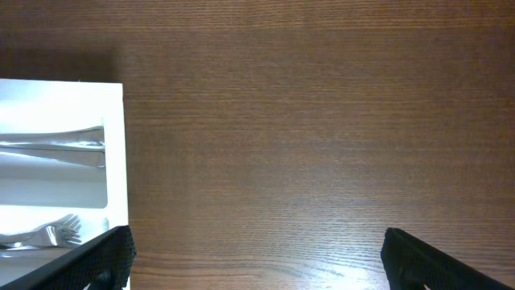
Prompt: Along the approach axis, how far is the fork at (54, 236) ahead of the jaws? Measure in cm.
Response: approximately 14.6 cm

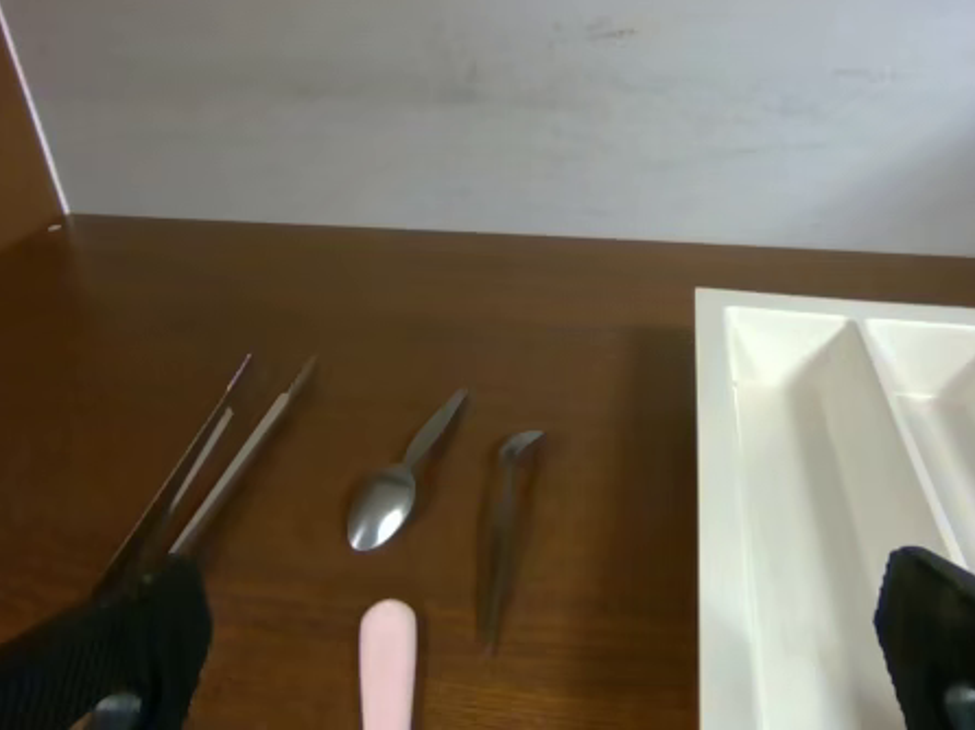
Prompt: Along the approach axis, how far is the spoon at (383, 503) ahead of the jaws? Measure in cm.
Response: approximately 19.5 cm

